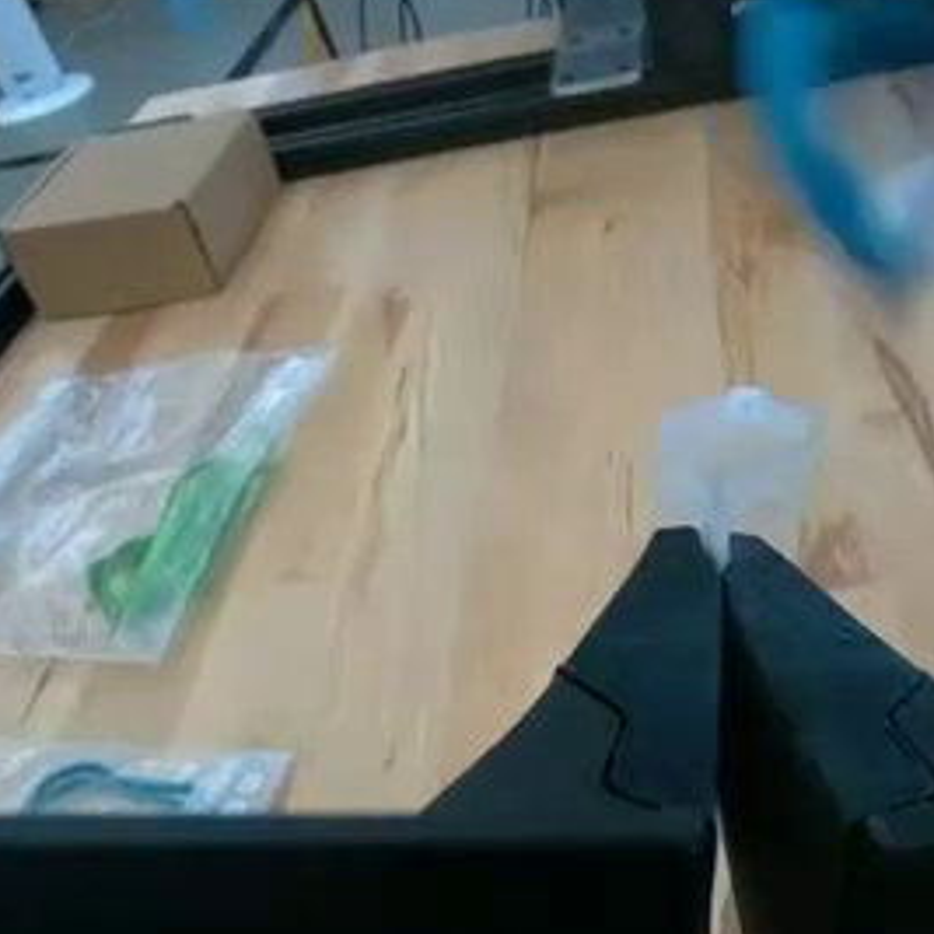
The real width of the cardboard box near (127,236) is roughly 13.9 centimeters.
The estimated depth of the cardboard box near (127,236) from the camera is 55.0 centimeters.
